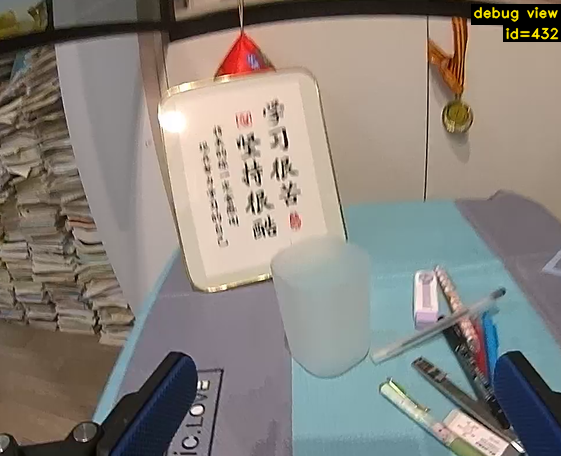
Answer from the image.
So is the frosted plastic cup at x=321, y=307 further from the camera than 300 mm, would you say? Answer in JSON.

{"value": false}

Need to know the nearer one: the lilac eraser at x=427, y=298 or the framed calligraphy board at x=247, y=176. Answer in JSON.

{"value": "lilac eraser"}

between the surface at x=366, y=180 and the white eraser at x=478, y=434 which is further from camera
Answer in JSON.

{"value": "surface at x=366, y=180"}

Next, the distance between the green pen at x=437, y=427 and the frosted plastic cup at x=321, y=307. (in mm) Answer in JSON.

{"value_mm": 121}

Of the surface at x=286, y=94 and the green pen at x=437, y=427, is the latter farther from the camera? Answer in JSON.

{"value": false}

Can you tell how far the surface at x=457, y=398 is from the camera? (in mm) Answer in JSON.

{"value_mm": 223}

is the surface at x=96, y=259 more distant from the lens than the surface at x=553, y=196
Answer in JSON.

{"value": true}

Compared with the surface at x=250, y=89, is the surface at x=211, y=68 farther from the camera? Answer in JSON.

{"value": true}

